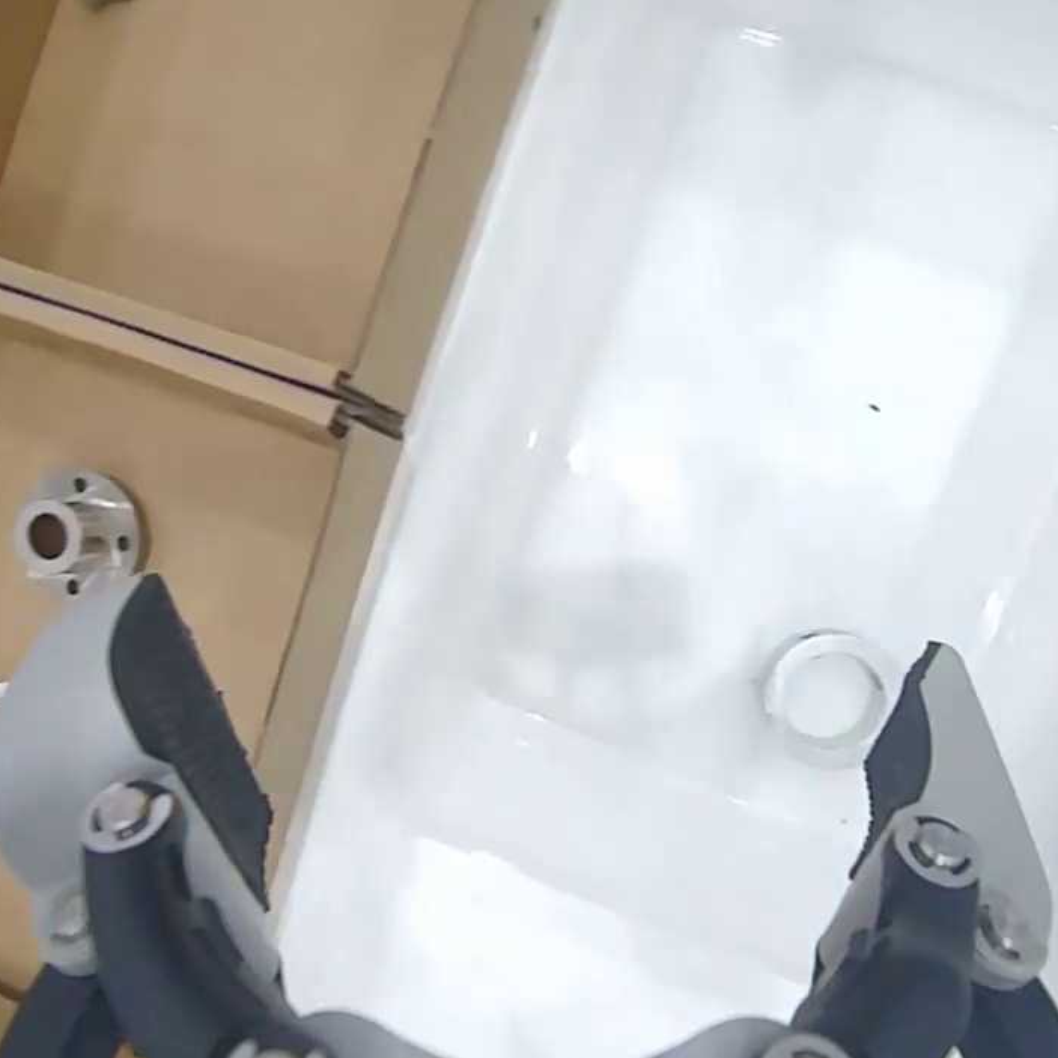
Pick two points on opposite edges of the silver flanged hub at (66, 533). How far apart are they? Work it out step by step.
Real span ≈ 4.7 cm
Edge pixels: (17, 554), (133, 505)
Span in the image = √((133 − 17)² + (554 − 505)²) = 126 px
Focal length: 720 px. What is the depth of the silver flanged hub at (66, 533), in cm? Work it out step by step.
Depth = focal length × real span ÷ span in the image = 720 × 4.7 ÷ 126 = 26.9 cm
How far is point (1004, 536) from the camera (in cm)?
25.8
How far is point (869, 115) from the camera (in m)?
0.250
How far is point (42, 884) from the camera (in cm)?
8.1
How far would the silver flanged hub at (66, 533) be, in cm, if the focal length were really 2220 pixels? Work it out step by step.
Depth = focal length × real span ÷ span in the image = 2220 × 4.7 ÷ 126 = 82.8 cm
